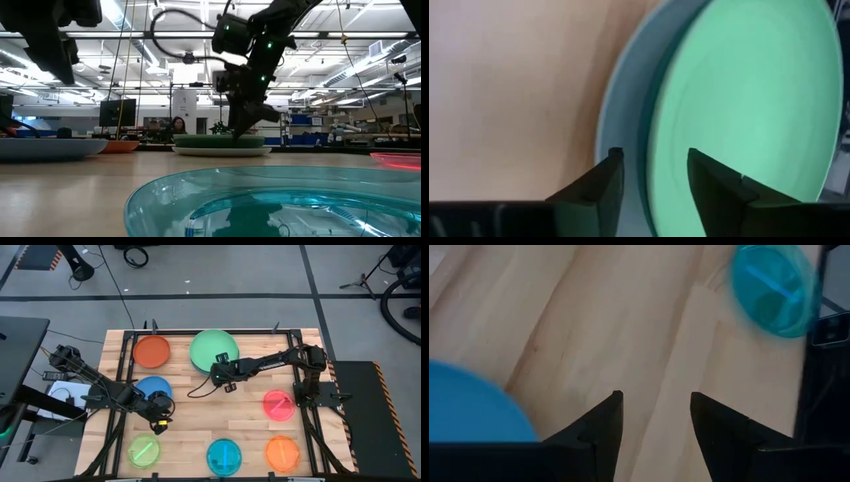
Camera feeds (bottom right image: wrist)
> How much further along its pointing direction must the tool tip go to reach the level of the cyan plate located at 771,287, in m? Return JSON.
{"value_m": 0.225}
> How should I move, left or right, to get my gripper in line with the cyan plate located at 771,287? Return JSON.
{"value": "right"}
